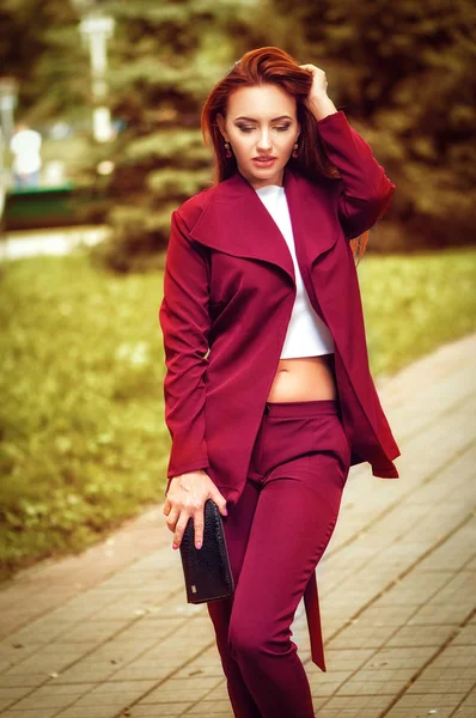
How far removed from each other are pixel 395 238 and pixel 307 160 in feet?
59.9

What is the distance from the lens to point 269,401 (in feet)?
10.9

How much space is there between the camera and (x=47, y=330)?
13898mm

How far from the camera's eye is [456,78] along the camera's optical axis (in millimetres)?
20375

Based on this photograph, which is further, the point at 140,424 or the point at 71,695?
the point at 140,424

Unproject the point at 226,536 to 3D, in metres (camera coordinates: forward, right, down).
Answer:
(3.33, -0.03, 0.48)

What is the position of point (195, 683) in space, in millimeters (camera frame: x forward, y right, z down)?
(4629, -159, 1215)

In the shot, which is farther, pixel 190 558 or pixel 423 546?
pixel 423 546

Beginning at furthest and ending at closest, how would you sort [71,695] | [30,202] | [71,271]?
[30,202] → [71,271] → [71,695]

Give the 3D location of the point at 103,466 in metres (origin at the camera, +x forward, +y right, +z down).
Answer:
(8.47, -0.92, 0.73)

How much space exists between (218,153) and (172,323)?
0.53m

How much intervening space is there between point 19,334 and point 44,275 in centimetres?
635

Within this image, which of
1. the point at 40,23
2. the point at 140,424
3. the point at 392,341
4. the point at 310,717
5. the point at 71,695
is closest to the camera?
the point at 310,717

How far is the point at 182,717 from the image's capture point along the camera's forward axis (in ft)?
14.1

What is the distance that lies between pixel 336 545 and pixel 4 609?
5.51ft

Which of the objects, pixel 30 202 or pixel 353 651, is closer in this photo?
pixel 353 651

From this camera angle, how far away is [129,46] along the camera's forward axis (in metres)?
19.4

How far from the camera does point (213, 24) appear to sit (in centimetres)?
1934

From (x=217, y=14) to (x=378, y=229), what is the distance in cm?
491

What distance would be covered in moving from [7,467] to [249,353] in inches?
216

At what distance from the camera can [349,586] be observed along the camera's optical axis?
5.57 metres

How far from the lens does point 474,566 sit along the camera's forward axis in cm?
574

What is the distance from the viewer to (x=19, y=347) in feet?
42.0
